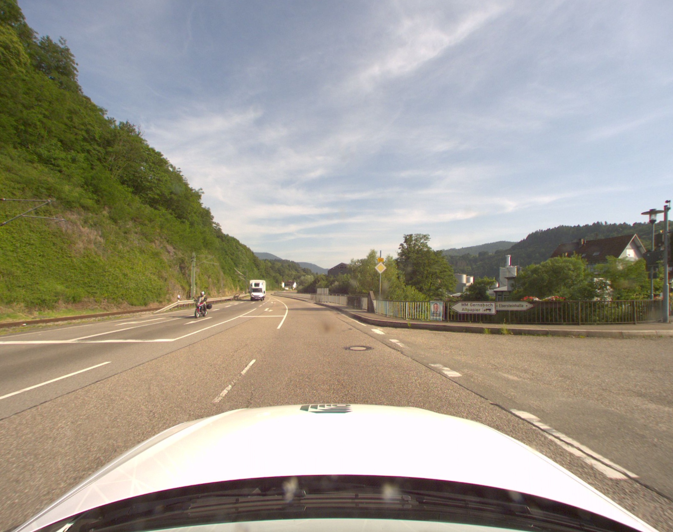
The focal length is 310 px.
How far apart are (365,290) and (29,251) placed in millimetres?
28840

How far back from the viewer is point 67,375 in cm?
559

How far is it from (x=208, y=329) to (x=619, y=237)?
85744mm

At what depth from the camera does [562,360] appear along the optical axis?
6.88 metres

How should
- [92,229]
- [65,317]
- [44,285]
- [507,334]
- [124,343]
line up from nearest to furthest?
[124,343]
[507,334]
[65,317]
[44,285]
[92,229]

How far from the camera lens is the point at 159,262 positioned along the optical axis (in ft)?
144

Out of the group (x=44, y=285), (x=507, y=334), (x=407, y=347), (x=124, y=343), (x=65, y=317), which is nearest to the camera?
(x=407, y=347)

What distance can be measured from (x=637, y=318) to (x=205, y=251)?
77545mm

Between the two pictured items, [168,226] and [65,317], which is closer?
[65,317]

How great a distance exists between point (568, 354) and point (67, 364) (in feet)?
38.6

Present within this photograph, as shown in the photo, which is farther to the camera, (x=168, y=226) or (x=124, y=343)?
(x=168, y=226)

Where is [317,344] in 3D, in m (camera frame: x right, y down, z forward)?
(-0.60, 2.33, 9.16)

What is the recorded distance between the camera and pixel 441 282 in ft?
245

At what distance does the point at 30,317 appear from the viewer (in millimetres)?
19995

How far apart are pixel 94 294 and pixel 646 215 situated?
3865 cm

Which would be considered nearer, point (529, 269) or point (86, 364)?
point (86, 364)

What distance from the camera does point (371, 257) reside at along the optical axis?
86.1 ft

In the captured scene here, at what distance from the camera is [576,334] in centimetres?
1049

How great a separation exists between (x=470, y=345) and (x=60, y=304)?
94.8ft

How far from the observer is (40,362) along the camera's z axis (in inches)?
266

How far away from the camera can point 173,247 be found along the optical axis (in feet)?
162

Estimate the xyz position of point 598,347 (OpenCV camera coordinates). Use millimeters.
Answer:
(7048, 2196, 8617)

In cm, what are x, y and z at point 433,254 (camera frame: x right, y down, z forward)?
(2317, -262, 7674)
